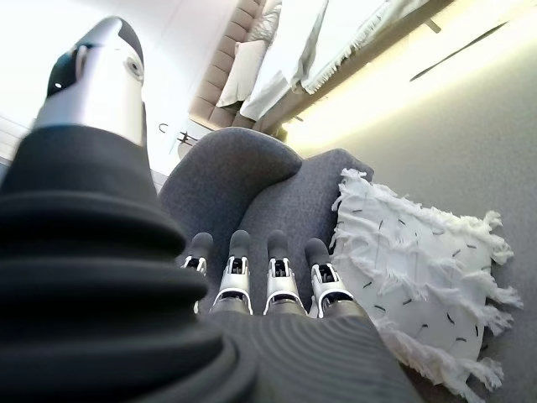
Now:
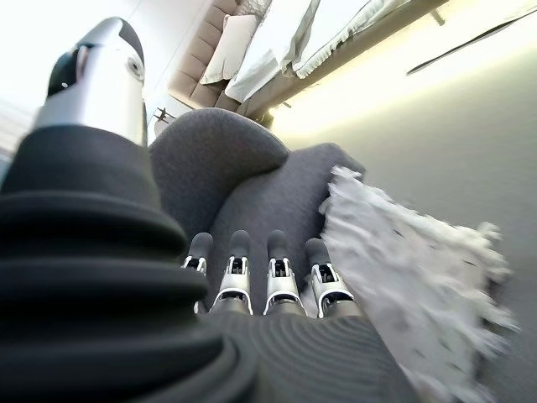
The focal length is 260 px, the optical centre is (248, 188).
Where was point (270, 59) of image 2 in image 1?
[280, 79]
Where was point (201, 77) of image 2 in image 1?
[218, 101]
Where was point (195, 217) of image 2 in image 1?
[220, 225]
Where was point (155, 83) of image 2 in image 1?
[177, 110]
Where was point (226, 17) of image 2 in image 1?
[237, 44]
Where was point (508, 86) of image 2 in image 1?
[502, 85]
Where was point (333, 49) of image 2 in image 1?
[338, 65]
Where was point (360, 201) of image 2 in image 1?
[366, 196]
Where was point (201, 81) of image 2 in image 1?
[218, 105]
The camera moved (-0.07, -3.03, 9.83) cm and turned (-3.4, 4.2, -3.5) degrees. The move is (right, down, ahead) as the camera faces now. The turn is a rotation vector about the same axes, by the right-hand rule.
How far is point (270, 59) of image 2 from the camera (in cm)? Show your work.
Same point in image 1: (280, 79)
Lens distortion: small
With the camera's turn undone = (280, 79) rotated by (3.4, -4.2, 3.5) degrees = (269, 63)
Parallax in y = 63 − 59 = 4 px, too small to triangulate
Estimated depth ≈ 170.7 cm
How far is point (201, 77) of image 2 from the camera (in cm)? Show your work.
Same point in image 1: (218, 101)
Lens distortion: small
With the camera's turn undone = (218, 101) rotated by (3.4, -4.2, 3.5) degrees = (204, 80)
Parallax in x = 204 − 201 = 3 px, too small to triangulate
Estimated depth ≈ 241.4 cm
